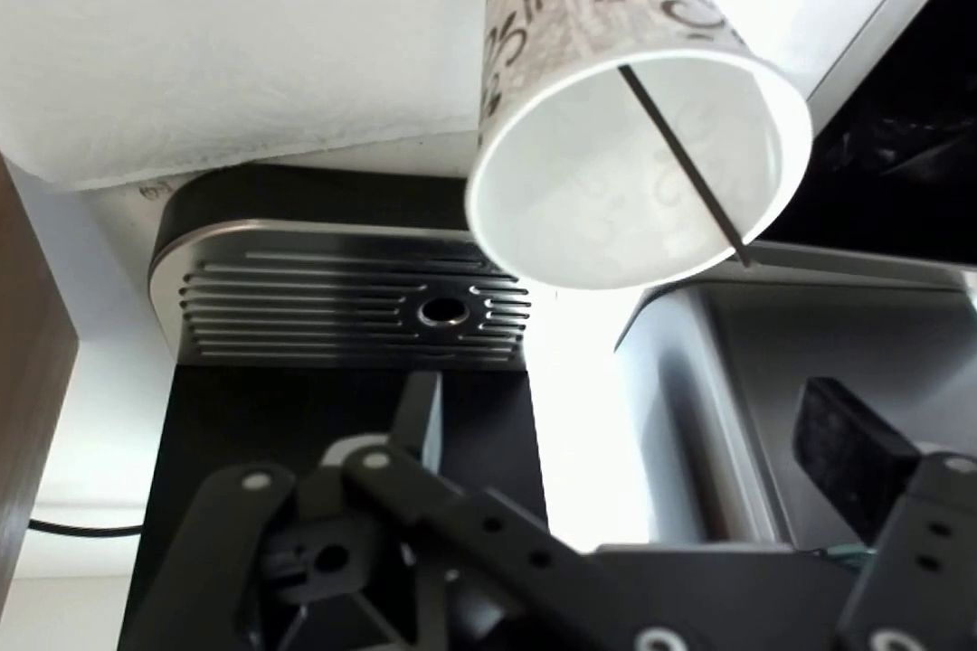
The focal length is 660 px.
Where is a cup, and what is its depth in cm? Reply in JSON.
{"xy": [590, 218], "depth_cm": 21.9}
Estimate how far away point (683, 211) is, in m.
0.211
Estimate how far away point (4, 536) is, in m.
0.319
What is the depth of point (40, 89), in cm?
24.5
